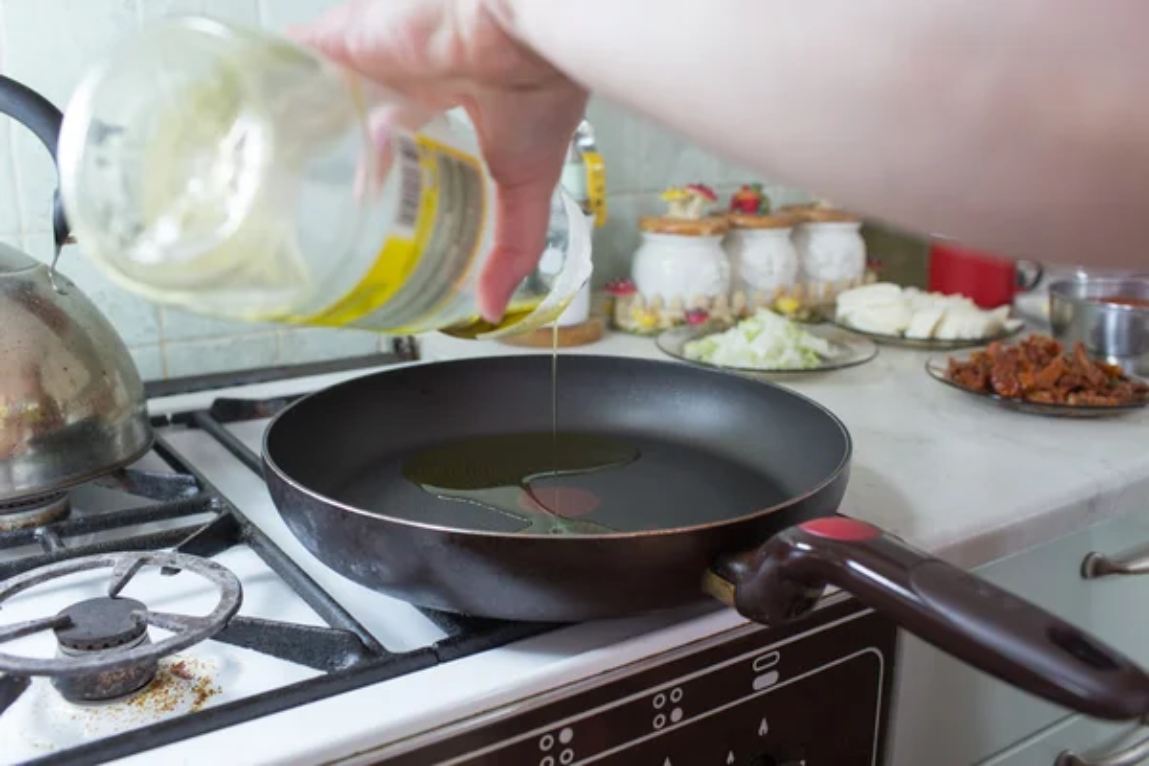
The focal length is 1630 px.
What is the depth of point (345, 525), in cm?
89.7
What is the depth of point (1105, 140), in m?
0.70
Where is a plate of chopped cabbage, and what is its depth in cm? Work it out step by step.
Position in the image: (768, 345)
Endpoints: (657, 341), (876, 349)
Apparent size = √((876 − 657)² + (349 − 341)²) = 219 px
True size ≈ 17.6 cm
Depth = focal length × true size / apparent size = 1630 × 17.6 / 219 = 131.0 cm
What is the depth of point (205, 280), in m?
0.80
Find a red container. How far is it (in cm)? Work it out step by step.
Position in the image: (979, 274)
Endpoints: (929, 265), (1036, 284)
Apparent size = √((1036 − 929)² + (284 − 265)²) = 109 px
True size ≈ 10.8 cm
Depth = focal length × true size / apparent size = 1630 × 10.8 / 109 = 161.5 cm
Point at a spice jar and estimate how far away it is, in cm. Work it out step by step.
Position in the image: (680, 259)
Endpoints: (661, 326), (701, 184)
Apparent size = √((701 − 661)² + (326 − 184)²) = 148 px
True size ≈ 12.8 cm
Depth = focal length × true size / apparent size = 1630 × 12.8 / 148 = 141.0 cm
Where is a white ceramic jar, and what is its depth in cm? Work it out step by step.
Position in the image: (680, 267)
Endpoints: (630, 267), (728, 269)
Apparent size = √((728 − 630)² + (269 − 267)²) = 98 px
True size ≈ 8.5 cm
Depth = focal length × true size / apparent size = 1630 × 8.5 / 98 = 141.4 cm
